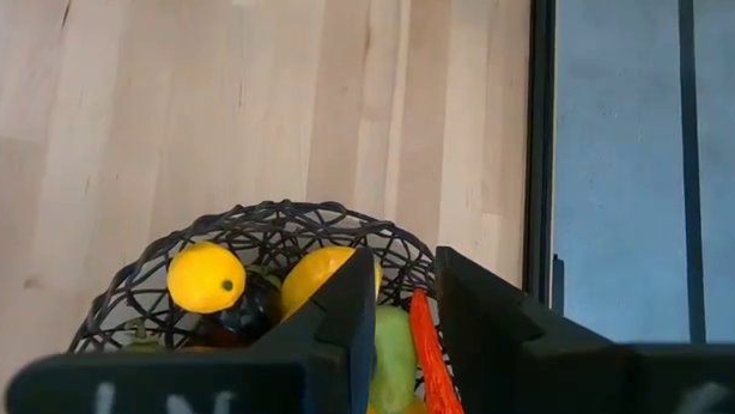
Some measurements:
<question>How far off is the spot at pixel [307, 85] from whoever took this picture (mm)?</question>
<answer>From where the picture was taken, the spot at pixel [307, 85] is about 399 mm away.</answer>
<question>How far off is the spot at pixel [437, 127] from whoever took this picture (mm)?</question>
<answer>From where the picture was taken, the spot at pixel [437, 127] is about 424 mm away.</answer>
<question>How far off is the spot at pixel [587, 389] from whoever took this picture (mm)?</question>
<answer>From where the picture was taken, the spot at pixel [587, 389] is about 45 mm away.</answer>
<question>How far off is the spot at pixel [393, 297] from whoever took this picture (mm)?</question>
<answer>From where the picture was taken, the spot at pixel [393, 297] is about 368 mm away.</answer>
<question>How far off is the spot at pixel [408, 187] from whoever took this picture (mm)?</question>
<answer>From where the picture was taken, the spot at pixel [408, 187] is about 412 mm away.</answer>
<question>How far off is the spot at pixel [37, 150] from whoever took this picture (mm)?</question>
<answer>From where the picture was taken, the spot at pixel [37, 150] is about 343 mm away.</answer>
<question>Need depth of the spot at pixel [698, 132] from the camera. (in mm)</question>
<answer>In camera coordinates, the spot at pixel [698, 132] has a depth of 1502 mm.</answer>
